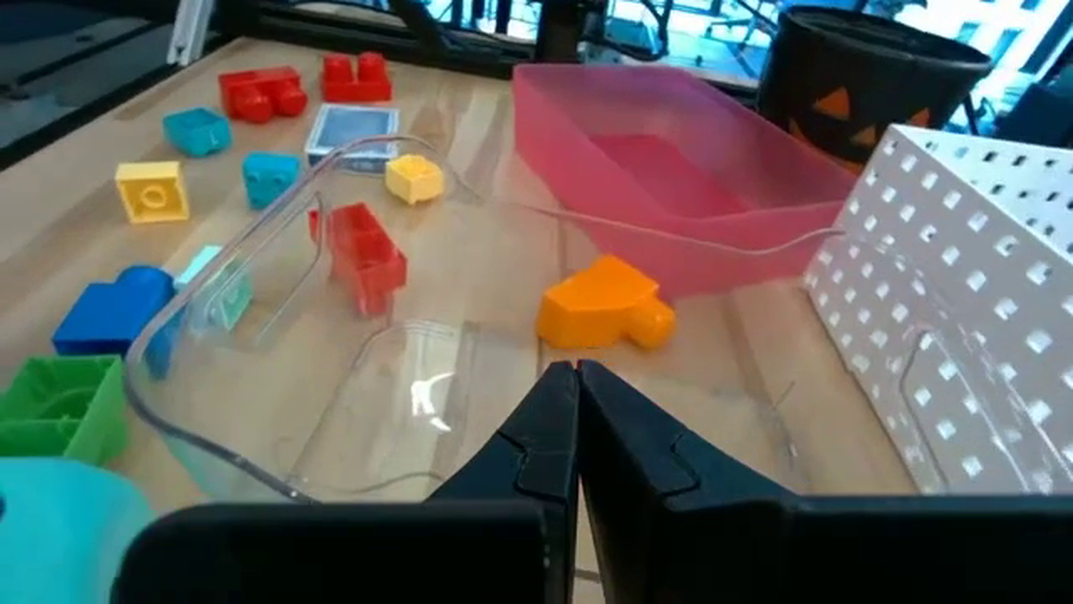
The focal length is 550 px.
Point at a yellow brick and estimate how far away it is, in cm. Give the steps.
Location: (151, 185)
Endpoints: (151, 164), (153, 222)
Span in pixels = sqrt((153 - 151)**2 + (222 - 164)**2) = 58 px
Actual span ~ 3.6 cm
Depth = focal length * actual span / span in pixels = 550 * 3.6 / 58 = 34.1 cm
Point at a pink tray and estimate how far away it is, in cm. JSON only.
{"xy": [654, 156], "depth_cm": 53.6}
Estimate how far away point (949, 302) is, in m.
0.266
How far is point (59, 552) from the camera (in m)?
0.125
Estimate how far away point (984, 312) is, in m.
0.247
